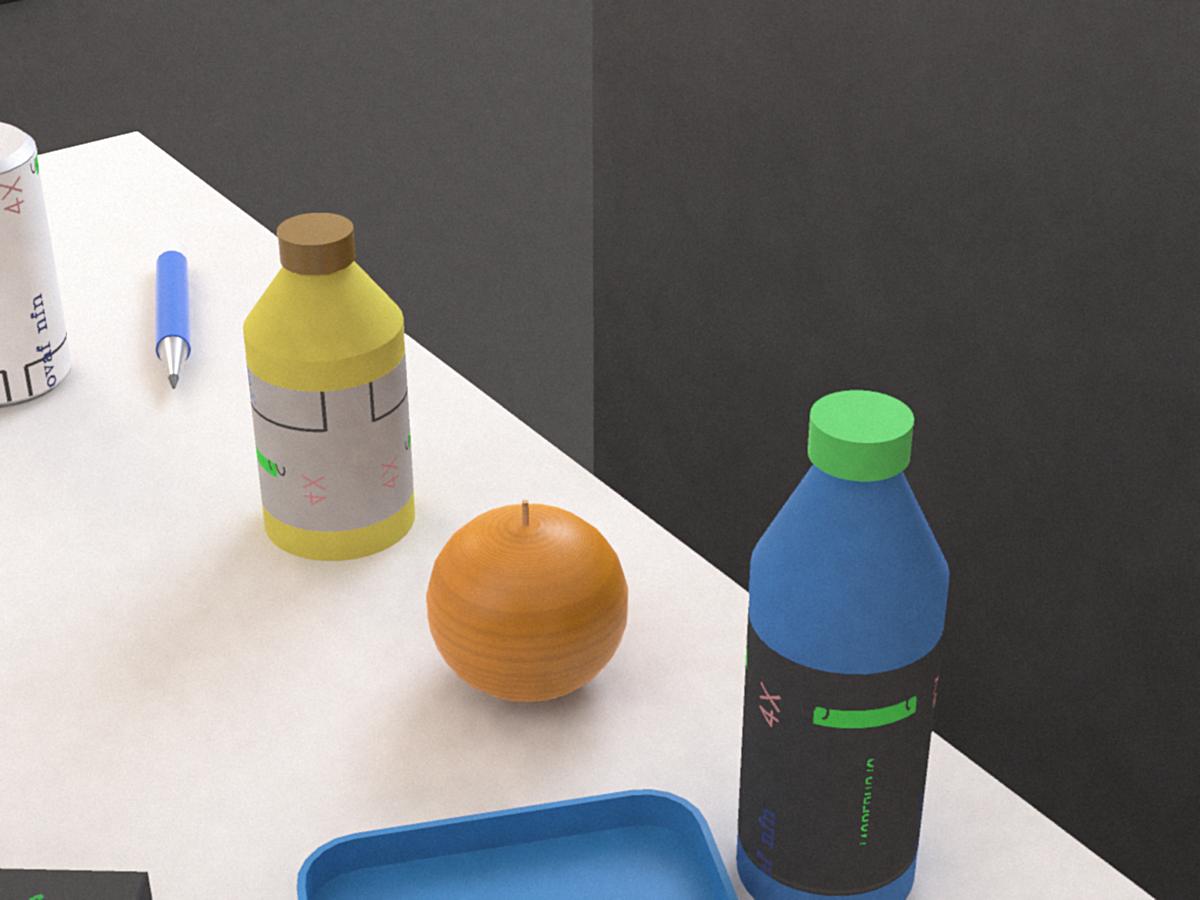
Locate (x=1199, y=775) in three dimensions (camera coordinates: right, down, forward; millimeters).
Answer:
(348, 189, 1119)

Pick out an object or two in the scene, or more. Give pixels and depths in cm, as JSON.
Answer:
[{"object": "bottle", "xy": [329, 399], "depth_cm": 76.7}]

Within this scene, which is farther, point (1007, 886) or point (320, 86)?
point (320, 86)

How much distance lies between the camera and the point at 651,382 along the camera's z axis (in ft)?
4.850

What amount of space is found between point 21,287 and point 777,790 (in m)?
0.465

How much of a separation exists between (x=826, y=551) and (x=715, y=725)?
170 millimetres

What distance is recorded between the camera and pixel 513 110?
2.852m

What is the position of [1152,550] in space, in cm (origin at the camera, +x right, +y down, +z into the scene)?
(31.4, 5.7, 109.4)

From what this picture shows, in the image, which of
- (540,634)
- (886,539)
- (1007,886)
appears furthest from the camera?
(540,634)

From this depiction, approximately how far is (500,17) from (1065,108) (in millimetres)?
2261

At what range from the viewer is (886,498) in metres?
0.563

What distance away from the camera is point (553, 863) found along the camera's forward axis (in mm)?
651

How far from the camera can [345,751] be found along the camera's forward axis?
0.705m

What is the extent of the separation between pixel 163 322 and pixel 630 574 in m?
0.299

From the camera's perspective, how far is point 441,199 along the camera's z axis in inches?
101.68

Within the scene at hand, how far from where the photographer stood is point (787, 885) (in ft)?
2.050

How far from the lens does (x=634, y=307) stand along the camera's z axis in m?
1.465

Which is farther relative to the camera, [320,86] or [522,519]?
[320,86]
